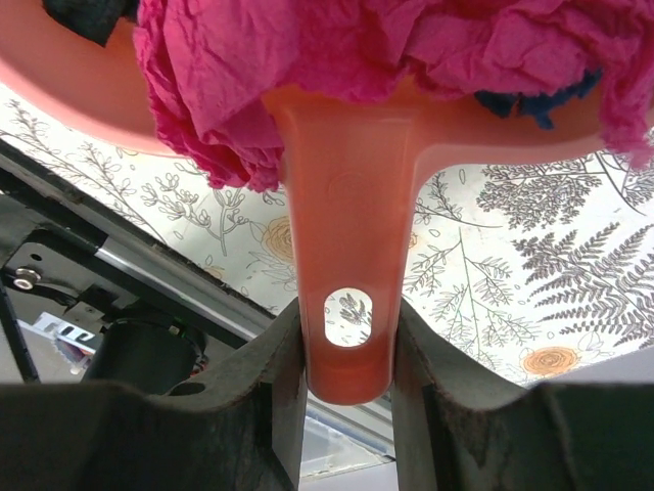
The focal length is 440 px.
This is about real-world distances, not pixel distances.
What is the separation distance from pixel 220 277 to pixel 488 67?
0.238 metres

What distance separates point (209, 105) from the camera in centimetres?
7.0

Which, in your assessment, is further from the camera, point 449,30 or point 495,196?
point 495,196

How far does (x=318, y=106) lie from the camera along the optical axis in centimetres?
7.8

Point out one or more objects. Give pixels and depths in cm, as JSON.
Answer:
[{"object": "paper scraps", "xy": [405, 46], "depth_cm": 7.0}]

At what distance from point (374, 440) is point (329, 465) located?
90 millimetres

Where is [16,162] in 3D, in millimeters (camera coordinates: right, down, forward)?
(-160, -43, 237)

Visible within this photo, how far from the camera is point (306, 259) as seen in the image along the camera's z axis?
100 millimetres

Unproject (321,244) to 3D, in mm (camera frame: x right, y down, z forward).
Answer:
(-1, 0, 97)

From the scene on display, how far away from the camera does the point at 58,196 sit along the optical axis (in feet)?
0.844

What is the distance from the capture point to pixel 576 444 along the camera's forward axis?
0.030 metres

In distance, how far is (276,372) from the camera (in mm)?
84

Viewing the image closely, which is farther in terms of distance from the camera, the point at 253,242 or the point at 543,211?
the point at 253,242

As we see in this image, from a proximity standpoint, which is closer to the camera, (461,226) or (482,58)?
(482,58)

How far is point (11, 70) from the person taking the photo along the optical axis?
0.079m

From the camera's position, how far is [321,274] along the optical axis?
4.02 inches

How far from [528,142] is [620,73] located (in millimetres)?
19

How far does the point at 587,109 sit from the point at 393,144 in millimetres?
36
